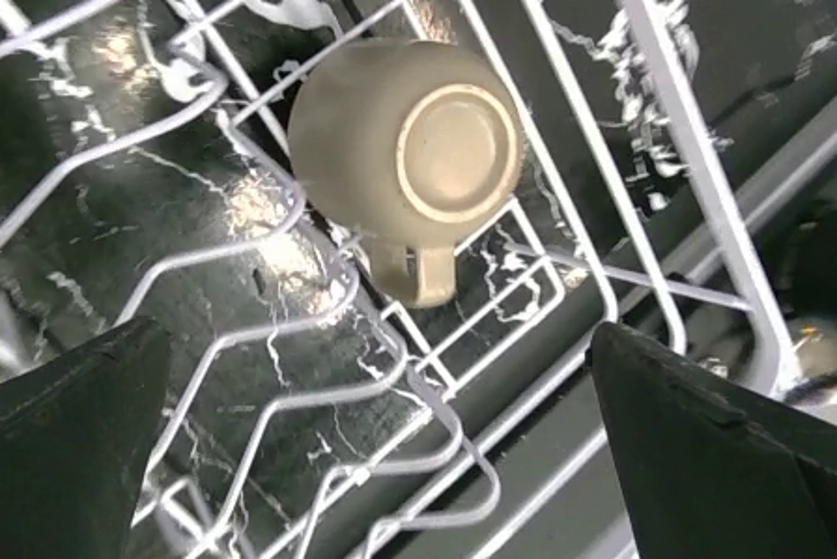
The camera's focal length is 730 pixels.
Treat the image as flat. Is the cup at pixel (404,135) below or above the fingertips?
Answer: The cup at pixel (404,135) appears above the fingertips in the image.
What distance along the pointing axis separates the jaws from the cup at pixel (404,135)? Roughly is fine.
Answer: It's 7 centimetres.
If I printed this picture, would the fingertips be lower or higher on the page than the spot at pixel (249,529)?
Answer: In the picture, the fingertips appear higher than the spot at pixel (249,529).
